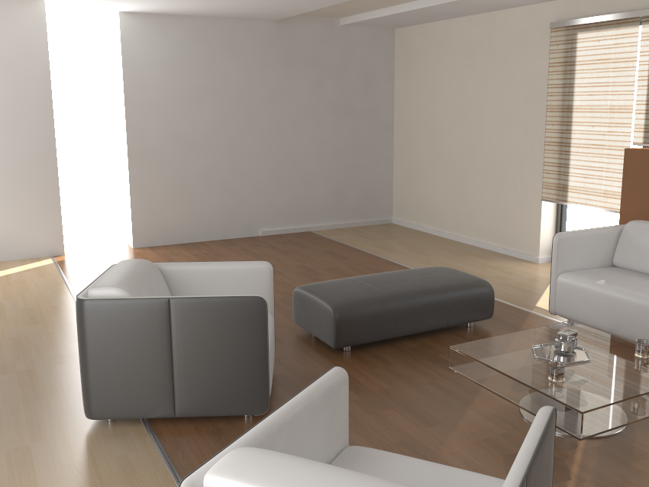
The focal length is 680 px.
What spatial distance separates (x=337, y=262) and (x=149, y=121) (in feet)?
8.55

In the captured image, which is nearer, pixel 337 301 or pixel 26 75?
pixel 337 301

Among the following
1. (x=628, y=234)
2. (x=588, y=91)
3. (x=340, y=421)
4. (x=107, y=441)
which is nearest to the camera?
(x=340, y=421)

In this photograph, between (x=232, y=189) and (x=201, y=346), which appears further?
(x=232, y=189)

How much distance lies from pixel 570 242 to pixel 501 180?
7.81 feet

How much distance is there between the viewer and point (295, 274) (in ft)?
20.8

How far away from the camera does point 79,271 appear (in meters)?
6.54

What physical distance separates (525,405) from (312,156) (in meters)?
5.66

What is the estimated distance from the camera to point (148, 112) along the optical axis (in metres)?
7.37

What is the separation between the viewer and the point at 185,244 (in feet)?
25.4

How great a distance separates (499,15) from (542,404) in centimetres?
499

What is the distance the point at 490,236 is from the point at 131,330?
4.91 metres

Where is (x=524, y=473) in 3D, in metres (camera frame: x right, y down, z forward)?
(0.49, 0.57, 1.67)

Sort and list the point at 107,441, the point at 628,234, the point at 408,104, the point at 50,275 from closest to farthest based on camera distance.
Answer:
the point at 107,441 < the point at 628,234 < the point at 50,275 < the point at 408,104

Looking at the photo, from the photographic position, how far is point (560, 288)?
475 centimetres

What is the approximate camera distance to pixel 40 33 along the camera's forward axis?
676 centimetres

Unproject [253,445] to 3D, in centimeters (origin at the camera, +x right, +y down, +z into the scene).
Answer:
(-19, 55, 186)

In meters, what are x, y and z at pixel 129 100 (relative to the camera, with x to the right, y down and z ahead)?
(-2.07, -1.52, 7.26)

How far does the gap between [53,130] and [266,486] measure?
6.25 m

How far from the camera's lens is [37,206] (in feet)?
23.1

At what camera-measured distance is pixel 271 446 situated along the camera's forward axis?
1.94 m

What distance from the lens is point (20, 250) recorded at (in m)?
7.04
